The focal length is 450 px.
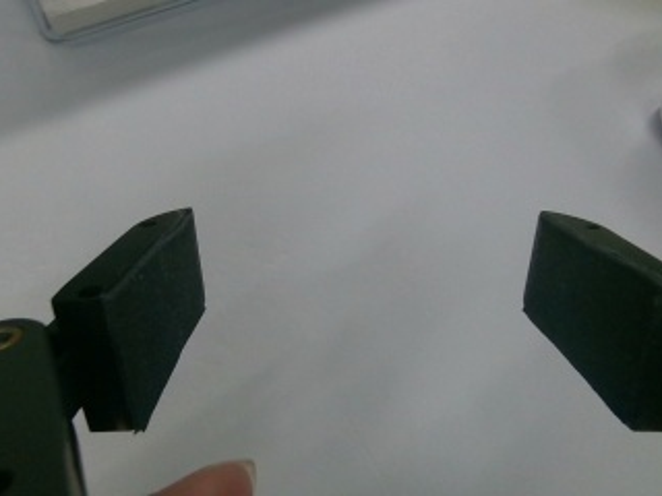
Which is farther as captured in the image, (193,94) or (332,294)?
(193,94)

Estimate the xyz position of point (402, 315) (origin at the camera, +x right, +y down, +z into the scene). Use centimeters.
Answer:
(2.7, 2.5, 17.0)

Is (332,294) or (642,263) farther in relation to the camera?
(332,294)

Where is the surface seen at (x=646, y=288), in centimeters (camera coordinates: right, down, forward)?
(5.3, 0.7, 7.4)

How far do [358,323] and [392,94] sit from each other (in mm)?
119

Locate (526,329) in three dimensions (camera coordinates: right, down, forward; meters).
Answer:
(0.075, 0.031, 0.172)

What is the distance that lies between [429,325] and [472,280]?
0.028 m

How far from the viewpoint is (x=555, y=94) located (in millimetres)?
231

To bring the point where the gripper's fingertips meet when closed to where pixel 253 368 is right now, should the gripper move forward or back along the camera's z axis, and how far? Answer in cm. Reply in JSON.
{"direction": "forward", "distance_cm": 4.8}

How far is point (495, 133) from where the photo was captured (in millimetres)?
215

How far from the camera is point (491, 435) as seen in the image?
0.153 meters

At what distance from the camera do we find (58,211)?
17.6cm

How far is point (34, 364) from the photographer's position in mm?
63

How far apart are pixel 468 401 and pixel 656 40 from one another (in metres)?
0.246

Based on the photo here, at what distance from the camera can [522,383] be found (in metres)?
0.162

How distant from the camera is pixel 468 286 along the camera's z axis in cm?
17.8

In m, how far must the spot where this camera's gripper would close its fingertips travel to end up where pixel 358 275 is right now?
0.070

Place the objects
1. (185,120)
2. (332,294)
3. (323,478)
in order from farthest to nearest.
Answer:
(185,120), (332,294), (323,478)

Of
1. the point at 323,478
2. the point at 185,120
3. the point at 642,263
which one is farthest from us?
the point at 185,120

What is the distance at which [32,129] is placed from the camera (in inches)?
7.57

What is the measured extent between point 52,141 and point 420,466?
0.634 ft

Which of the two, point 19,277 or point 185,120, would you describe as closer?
point 19,277

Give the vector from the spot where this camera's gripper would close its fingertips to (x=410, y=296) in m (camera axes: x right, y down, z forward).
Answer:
(0.025, 0.023, 0.066)

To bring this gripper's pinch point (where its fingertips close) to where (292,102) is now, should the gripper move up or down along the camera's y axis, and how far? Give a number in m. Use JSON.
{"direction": "up", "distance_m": 0.064}

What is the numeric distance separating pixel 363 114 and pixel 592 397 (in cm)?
15.2

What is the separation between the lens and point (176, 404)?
0.487 feet

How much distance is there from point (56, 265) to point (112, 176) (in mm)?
42
